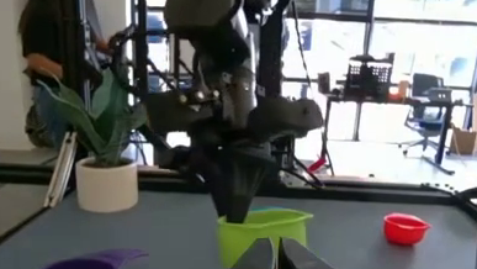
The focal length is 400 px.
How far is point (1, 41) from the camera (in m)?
3.803
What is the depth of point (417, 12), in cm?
425.4
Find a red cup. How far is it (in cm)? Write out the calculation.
Pixel: (404, 226)
Opposite edges: (385, 229), (428, 229)
Span in the image = 428 - 385 = 43 px
Physical span: about 5.8 cm
Depth = focal length * physical span / span in the image = 400 * 5.8 / 43 = 54.0 cm
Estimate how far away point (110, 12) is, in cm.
393.2
